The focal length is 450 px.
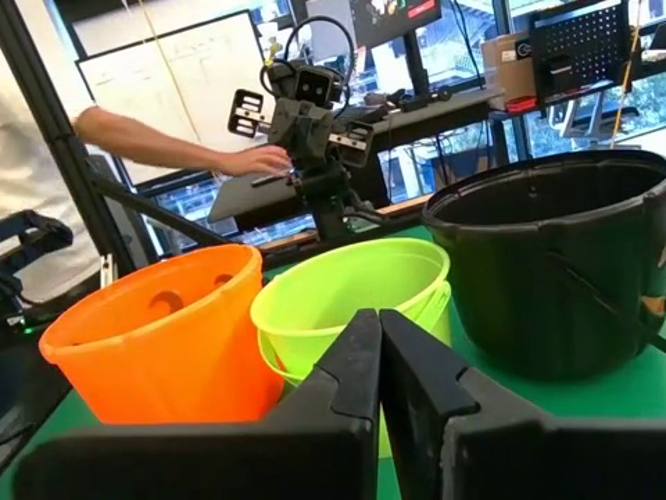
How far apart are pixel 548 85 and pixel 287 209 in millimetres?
1673

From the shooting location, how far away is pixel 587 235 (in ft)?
0.849

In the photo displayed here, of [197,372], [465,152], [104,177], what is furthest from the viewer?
[465,152]

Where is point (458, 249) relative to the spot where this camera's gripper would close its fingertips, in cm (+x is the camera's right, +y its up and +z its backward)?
(7.4, 1.9, -19.9)

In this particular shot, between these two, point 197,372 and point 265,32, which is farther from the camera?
point 265,32

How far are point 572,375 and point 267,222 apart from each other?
87.2 centimetres

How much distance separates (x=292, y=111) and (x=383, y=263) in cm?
23.7

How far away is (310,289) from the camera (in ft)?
1.278

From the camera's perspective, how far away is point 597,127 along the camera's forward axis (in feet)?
9.586

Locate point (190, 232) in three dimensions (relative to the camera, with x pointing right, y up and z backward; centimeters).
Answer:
(-23.5, 2.9, -75.3)

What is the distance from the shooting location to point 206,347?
316mm

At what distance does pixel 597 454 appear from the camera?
3.6cm

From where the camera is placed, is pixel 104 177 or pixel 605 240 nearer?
pixel 605 240

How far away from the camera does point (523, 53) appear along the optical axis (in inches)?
82.91

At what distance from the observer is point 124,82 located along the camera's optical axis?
132.17 inches

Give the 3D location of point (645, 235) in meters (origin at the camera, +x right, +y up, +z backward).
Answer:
(0.188, 0.009, -0.266)

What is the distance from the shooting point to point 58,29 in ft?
10.654

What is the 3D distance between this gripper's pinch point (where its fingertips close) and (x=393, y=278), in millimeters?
277

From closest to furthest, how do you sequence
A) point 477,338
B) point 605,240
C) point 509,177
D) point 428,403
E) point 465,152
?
point 428,403 < point 605,240 < point 477,338 < point 509,177 < point 465,152

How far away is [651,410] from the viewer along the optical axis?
0.284m

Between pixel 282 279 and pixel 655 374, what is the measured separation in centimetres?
28.3

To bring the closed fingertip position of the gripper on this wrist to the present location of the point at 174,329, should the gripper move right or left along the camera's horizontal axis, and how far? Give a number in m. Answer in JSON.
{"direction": "left", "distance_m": 0.117}

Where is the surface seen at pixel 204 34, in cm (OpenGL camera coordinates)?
(-92.9, 156.4, -327.4)

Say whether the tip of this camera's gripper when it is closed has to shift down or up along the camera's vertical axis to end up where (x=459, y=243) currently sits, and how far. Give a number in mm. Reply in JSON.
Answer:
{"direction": "up", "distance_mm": 23}

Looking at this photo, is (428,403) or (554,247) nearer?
(428,403)

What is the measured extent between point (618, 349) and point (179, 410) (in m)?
0.306

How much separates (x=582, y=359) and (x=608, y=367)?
0.022 m
